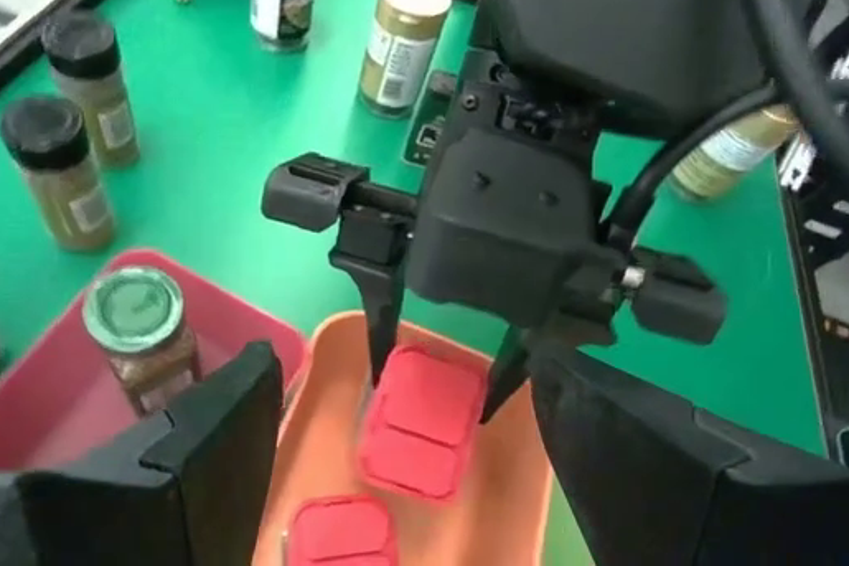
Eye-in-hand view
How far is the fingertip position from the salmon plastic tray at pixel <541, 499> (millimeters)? 201 millimeters
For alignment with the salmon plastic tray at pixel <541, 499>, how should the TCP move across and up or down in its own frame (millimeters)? right 83 millimeters, down 142 millimeters
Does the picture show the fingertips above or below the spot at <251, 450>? above
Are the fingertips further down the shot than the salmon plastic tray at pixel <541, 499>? no
